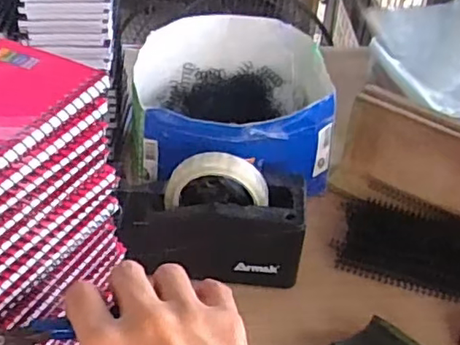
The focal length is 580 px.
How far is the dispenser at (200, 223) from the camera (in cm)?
55.8
